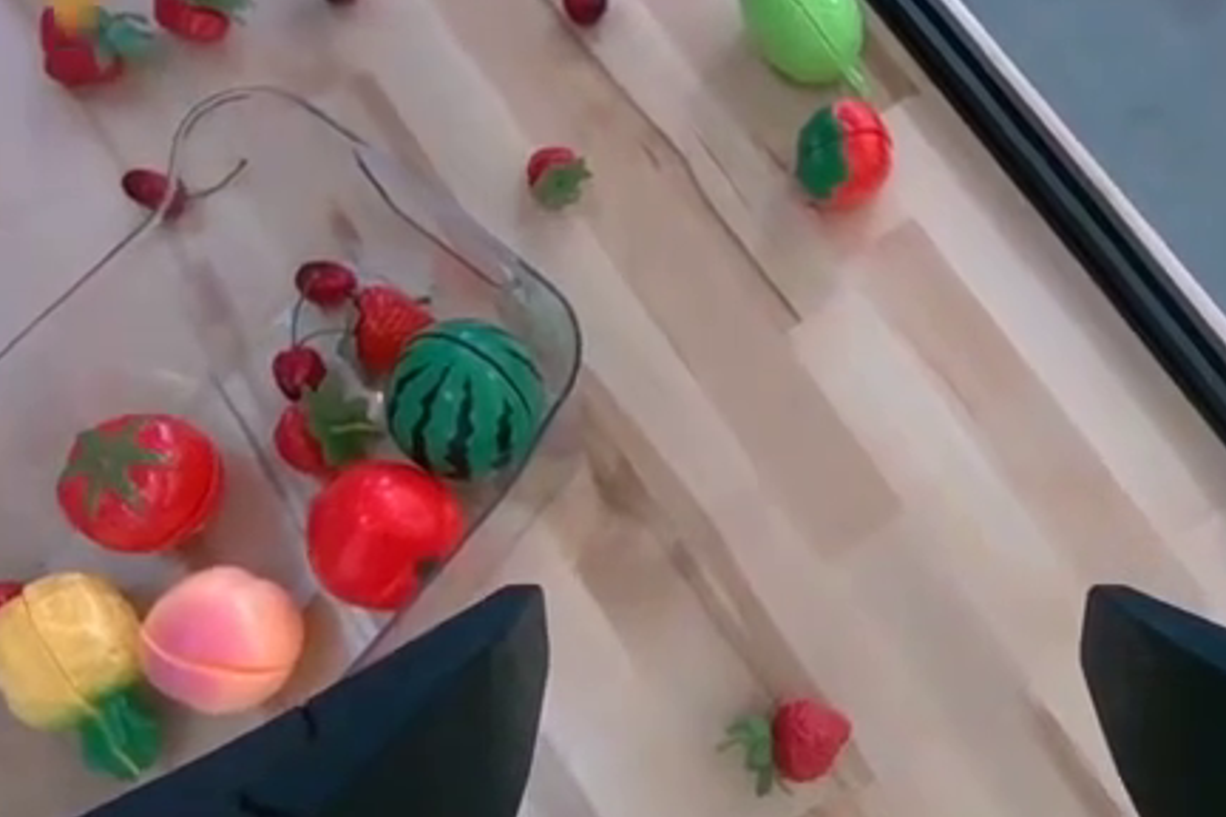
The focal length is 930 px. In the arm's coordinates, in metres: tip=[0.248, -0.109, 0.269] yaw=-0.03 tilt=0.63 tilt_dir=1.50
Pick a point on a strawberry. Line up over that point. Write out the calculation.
Strawberry: at (793, 741)
Going straight down, the gripper lands at: (761, 698)
Offset right in the picture ≈ 0.012 m
Offset up in the picture ≈ -0.017 m
Picture right, in the arm's axes = (cos(yaw), sin(yaw)) = (cos(-0.03), sin(-0.03)) = (1.000, -0.030)
Picture up, in the arm's axes = (-sin(yaw), cos(yaw)) = (0.030, 1.000)
Move = offset right · picture right + offset up · picture up = 0.012 · (1.000, -0.030) + (-0.017) · (0.030, 1.000) = (0.011, -0.017) m
New position = tip + move = (0.248, -0.109) + (0.011, -0.017) = (0.259, -0.126) m
Length of the move = √(0.011² + (-0.017)²) = 0.02025 m
Lined up before the move (within 0.02 m)? 0.02025 ≥ 0.02, so no
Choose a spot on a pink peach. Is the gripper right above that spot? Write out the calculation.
Pink peach: at (225, 625)
Going straight down, the gripper lands at: (761, 698)
Offset right in the picture ≈ -0.196 m
Offset up in the picture ≈ 0.023 m
Picture right, in the arm's axes = (cos(yaw), sin(yaw)) = (cos(-0.03), sin(-0.03)) = (1.000, -0.030)
Picture up, in the arm's axes = (-sin(yaw), cos(yaw)) = (0.030, 1.000)
Move = offset right · picture right + offset up · picture up = -0.196 · (1.000, -0.030) + 0.023 · (0.030, 1.000) = (-0.195, 0.029) m
New position = tip + move = (0.248, -0.109) + (-0.195, 0.029) = (0.053, -0.080) m
Length of the move = √((-0.195)² + 0.029²) = 0.197 m
Lined up (within 0.02 m)? 0.197 ≥ 0.02, so no
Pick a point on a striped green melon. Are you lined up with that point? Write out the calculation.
Striped green melon: at (464, 395)
Going straight down, the gripper lands at: (761, 698)
Offset right in the picture ≈ -0.111 m
Offset up in the picture ≈ 0.107 m
Picture right, in the arm's axes = (cos(yaw), sin(yaw)) = (cos(-0.03), sin(-0.03)) = (1.000, -0.030)
Picture up, in the arm's axes = (-sin(yaw), cos(yaw)) = (0.030, 1.000)
Move = offset right · picture right + offset up · picture up = -0.111 · (1.000, -0.030) + 0.107 · (0.030, 1.000) = (-0.108, 0.110) m
New position = tip + move = (0.248, -0.109) + (-0.108, 0.110) = (0.140, 0.001) m
Length of the move = √((-0.108)² + 0.110²) = 0.154 m
Lined up (within 0.02 m)? 0.154 ≥ 0.02, so no
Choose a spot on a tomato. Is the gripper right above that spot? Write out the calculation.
Tomato: at (143, 466)
Going straight down, the gripper lands at: (761, 698)
Offset right in the picture ≈ -0.228 m
Offset up in the picture ≈ 0.079 m
Picture right, in the arm's axes = (cos(yaw), sin(yaw)) = (cos(-0.03), sin(-0.03)) = (1.000, -0.030)
Picture up, in the arm's axes = (-sin(yaw), cos(yaw)) = (0.030, 1.000)
Move = offset right · picture right + offset up · picture up = -0.228 · (1.000, -0.030) + 0.079 · (0.030, 1.000) = (-0.226, 0.086) m
New position = tip + move = (0.248, -0.109) + (-0.226, 0.086) = (0.022, -0.023) m
Length of the move = √((-0.226)² + 0.086²) = 0.242 m
Lined up (within 0.02 m)? 0.242 ≥ 0.02, so no
